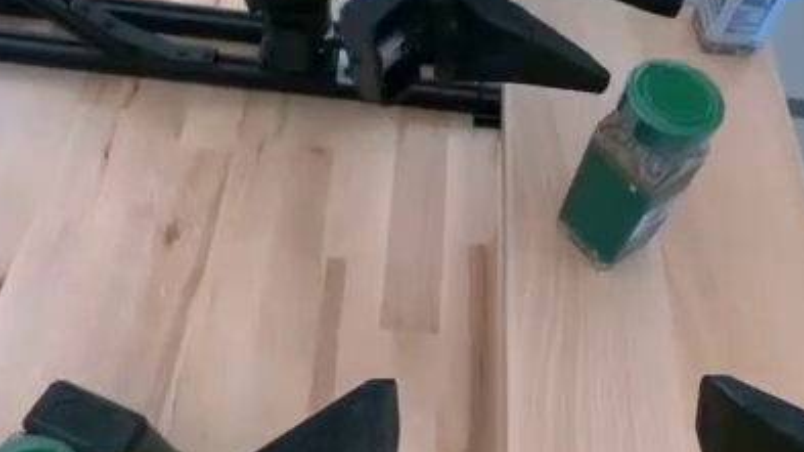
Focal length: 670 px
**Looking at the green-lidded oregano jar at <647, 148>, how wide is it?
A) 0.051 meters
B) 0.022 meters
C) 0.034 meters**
A

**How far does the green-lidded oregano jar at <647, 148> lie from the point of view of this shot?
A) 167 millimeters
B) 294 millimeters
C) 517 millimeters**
B

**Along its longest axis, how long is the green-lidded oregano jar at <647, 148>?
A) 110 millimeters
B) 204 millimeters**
A

